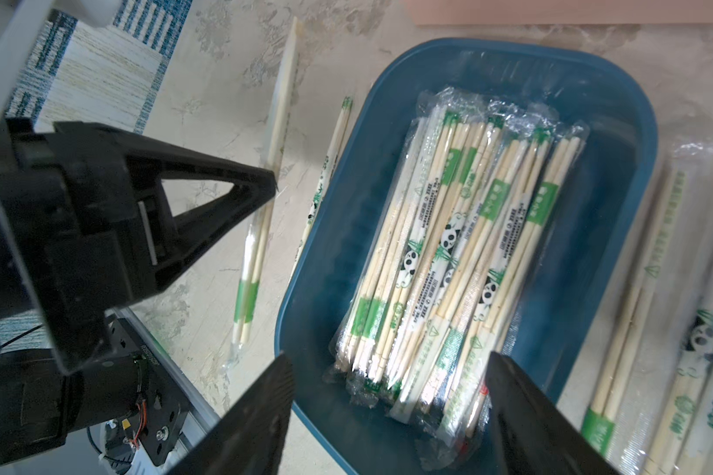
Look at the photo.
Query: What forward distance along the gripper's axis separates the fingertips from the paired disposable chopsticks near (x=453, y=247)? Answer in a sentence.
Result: That'd be 12.1 centimetres.
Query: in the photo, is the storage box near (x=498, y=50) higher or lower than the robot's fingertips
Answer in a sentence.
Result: In the photo, the storage box near (x=498, y=50) appears higher than the robot's fingertips.
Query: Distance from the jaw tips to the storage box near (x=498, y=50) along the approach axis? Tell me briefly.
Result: 13.0 centimetres or so.
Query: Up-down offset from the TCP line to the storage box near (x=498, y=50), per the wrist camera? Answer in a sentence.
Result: I'd say 9.0 centimetres up.
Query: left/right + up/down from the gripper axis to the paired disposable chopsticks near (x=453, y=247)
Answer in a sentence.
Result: You'd move 4.5 centimetres to the right and 3.0 centimetres down.
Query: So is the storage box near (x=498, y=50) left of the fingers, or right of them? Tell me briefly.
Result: Right for the storage box near (x=498, y=50).
